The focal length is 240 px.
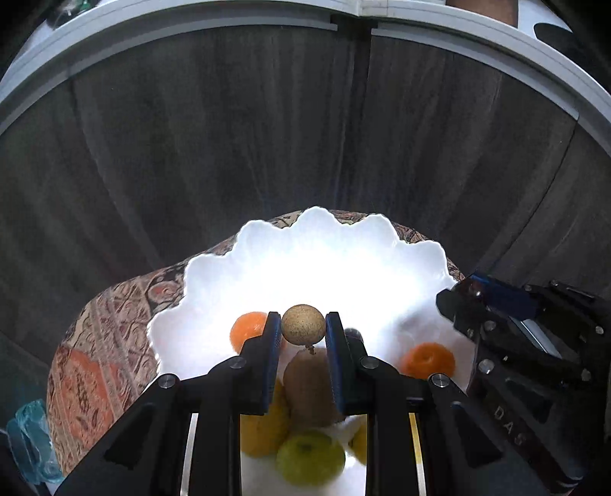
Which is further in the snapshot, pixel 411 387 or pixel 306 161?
pixel 306 161

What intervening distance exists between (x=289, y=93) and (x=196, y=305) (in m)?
0.333

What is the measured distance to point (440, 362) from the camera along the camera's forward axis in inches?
6.04

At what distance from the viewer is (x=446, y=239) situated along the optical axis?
0.367 m

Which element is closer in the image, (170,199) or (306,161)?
(170,199)

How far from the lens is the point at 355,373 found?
0.075 metres

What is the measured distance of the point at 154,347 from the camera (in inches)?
5.43

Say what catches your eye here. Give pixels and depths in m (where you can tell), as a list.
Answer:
- white scalloped bowl [316,267]: 0.232 m
- pale blue plastic bag [30,438]
- brown kiwi [307,385]: 0.140 m
- small tan round fruit [303,324]: 0.111 m
- patterned cloth [102,327]
- green fruit [309,461]: 0.107 m

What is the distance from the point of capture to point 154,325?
14.4cm

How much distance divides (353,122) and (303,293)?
0.369 meters

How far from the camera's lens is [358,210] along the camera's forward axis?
0.532 m

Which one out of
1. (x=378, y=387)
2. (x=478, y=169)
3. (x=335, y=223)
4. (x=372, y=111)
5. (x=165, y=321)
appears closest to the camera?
(x=378, y=387)

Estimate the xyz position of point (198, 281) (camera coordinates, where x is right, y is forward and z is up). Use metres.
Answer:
(-0.087, 0.181, -0.018)

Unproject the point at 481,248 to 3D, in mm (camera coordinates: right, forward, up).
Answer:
(299, 312, 17)

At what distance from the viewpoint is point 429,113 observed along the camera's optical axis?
0.272 metres

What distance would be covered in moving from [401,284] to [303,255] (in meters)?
0.101

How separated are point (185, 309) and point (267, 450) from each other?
127mm

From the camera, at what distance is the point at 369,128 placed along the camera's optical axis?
1.256ft
